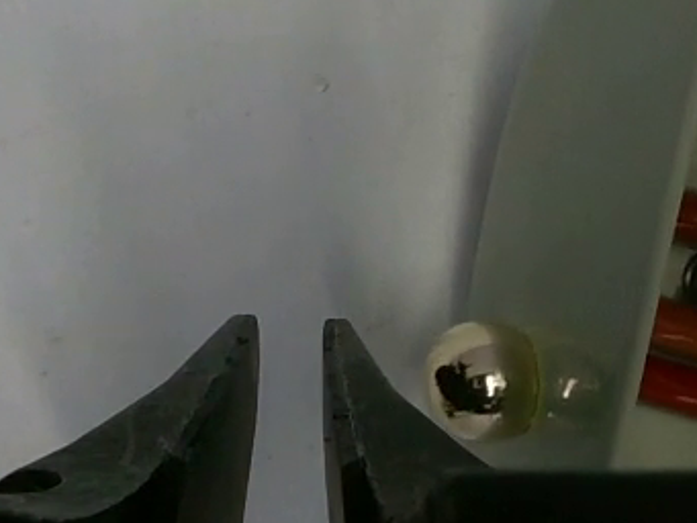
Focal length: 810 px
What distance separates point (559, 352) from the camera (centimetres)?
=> Roughly 13.6 centimetres.
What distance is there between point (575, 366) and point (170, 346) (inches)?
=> That's roughly 4.0 inches.
